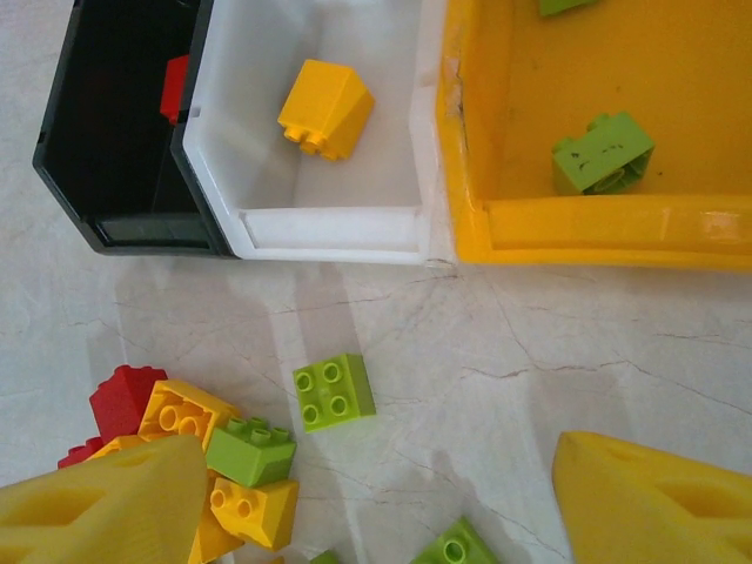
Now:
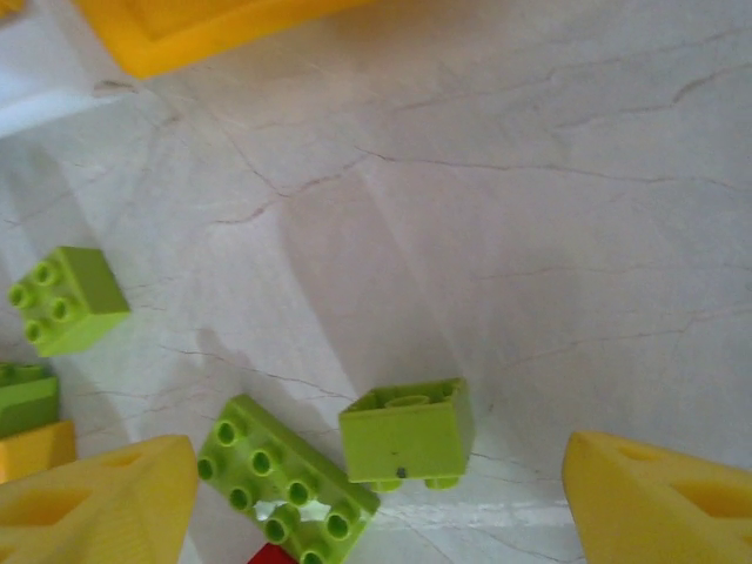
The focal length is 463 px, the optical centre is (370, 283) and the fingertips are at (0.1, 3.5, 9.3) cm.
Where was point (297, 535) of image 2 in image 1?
out of view
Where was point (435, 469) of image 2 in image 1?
out of view
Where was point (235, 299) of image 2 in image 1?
[474, 436]
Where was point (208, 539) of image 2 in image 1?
out of view
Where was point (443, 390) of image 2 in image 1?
out of view
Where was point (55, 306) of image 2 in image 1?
[334, 400]
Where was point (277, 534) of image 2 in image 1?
out of view
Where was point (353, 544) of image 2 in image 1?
out of view
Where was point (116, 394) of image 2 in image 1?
[345, 476]
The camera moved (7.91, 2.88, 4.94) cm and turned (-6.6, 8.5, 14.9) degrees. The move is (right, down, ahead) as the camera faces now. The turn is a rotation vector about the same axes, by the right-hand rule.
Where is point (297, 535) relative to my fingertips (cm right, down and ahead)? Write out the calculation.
Match in image 1: out of view, so can't triangulate
Depth by eye ≈ 15.2 cm
Right of the camera = (x - centre x) × depth / focal length = (297 - 370) × 15.2 / 463 = -2.4 cm
Down from the camera = (y - centre y) × depth / focal length = (535 - 283) × 15.2 / 463 = 8.3 cm
Offset = (right, down, depth) - fingertips = (-2.4, 8.3, 15.2) - (0.1, 3.5, 9.3) = (-2.5, 4.8, 5.9) cm
Between the fingers? no
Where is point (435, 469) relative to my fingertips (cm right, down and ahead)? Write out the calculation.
Match in image 1: out of view, so can't triangulate
Depth by eye ≈ 11.8 cm
Right of the camera = (x - centre x) × depth / focal length = (435 - 370) × 11.8 / 463 = 1.7 cm
Down from the camera = (y - centre y) × depth / focal length = (469 - 283) × 11.8 / 463 = 4.7 cm
Offset = (right, down, depth) - fingertips = (1.7, 4.7, 11.8) - (0.1, 3.5, 9.3) = (1.6, 1.2, 2.5) cm
Between the fingers? no
